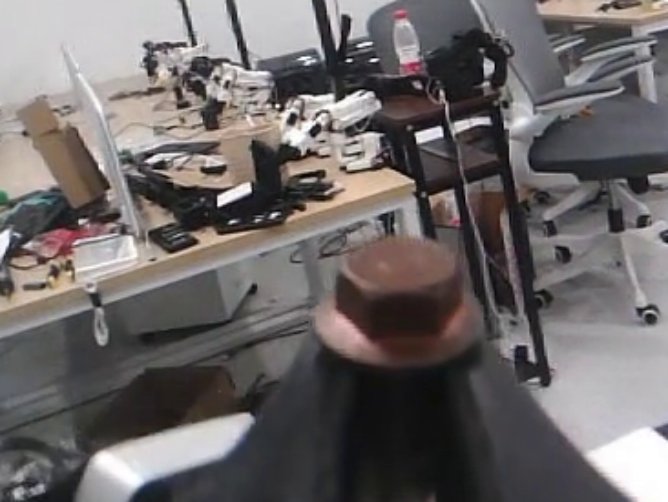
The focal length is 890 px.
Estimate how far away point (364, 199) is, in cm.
197.5
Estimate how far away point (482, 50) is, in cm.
228.5
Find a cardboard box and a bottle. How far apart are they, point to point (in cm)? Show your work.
Cardboard box: at (73, 168), depth ~ 222.3 cm
Bottle: at (406, 44), depth ~ 244.9 cm
Difference across the image ~ 88.7 cm
Depth difference = 244.9 - 222.3 = 22.6 cm
Straight-line distance = sqrt(difference across the image**2 + depth difference**2) = sqrt(88.7**2 + 22.6**2) = 91.5 cm
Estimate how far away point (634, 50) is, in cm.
313.4
